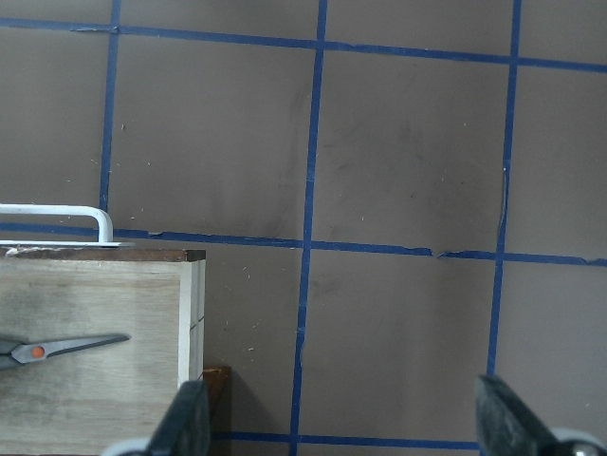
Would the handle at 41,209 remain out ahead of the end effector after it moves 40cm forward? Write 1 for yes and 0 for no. 0
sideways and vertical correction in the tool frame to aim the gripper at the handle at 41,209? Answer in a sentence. The alignment correction needed for the handle at 41,209 in the end effector's frame is 24cm left and 5cm up.
